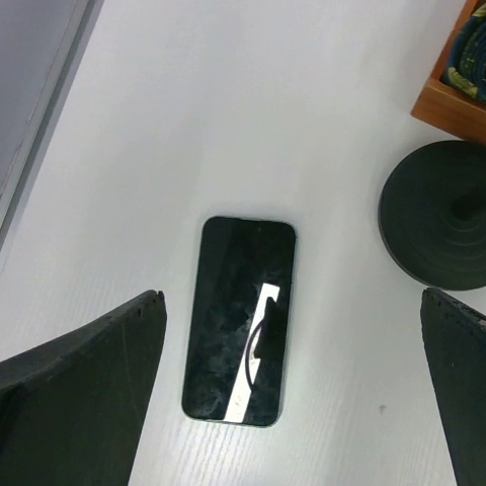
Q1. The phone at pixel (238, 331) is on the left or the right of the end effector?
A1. Left, that's it.

